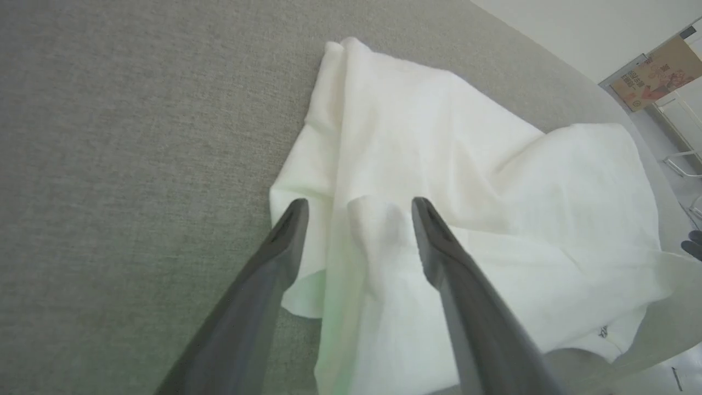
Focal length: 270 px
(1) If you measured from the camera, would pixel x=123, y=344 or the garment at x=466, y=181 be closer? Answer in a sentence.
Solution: Pixel x=123, y=344 is closer.
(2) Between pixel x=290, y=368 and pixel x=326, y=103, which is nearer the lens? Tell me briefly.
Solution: Pixel x=290, y=368.
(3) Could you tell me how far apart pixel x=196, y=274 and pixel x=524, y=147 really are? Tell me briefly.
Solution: Estimated: 26.1 cm.
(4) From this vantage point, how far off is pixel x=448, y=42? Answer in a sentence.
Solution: It's roughly 25.7 cm from the lens.
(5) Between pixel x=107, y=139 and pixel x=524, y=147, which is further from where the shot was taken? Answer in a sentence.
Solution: Pixel x=524, y=147 is deeper.
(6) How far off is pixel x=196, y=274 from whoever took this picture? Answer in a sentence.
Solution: Its depth is about 11.1 cm.
